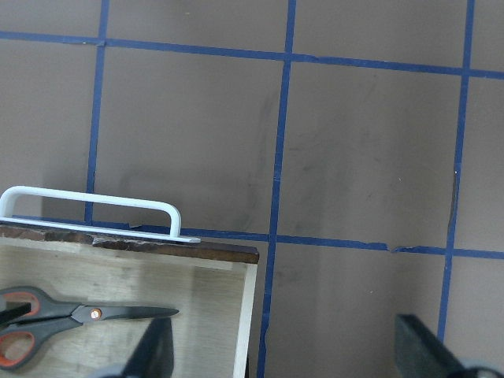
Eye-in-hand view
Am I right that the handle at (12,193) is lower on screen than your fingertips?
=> no
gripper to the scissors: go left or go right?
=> left
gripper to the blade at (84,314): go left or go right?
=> left
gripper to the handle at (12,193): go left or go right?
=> left
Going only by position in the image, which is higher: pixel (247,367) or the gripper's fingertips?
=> the gripper's fingertips
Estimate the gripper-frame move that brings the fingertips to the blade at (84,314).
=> 18.0 cm left, 8.4 cm down and 19.4 cm forward
